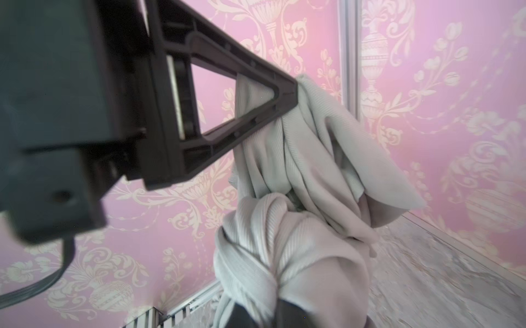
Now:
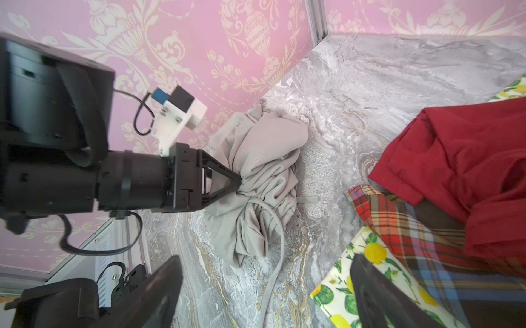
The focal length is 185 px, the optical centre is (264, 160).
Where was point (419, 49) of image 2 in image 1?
[453, 264]
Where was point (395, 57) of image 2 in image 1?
[428, 260]
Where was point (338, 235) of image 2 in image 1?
out of view
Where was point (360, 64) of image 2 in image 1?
[394, 250]
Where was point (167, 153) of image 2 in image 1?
moved
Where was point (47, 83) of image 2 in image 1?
moved
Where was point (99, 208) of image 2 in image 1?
moved
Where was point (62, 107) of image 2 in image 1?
moved
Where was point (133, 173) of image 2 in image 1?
moved
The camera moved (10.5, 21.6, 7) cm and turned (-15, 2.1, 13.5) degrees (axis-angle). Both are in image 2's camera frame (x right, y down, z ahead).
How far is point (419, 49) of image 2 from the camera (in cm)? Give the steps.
Match in image 1: (453, 264)
Lens distortion: small, but non-square pixels can throw off triangulation
Depth ≈ 37.9 cm
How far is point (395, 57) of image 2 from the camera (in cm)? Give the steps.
Match in image 1: (428, 260)
Lens distortion: small, but non-square pixels can throw off triangulation
Depth ≈ 39.7 cm
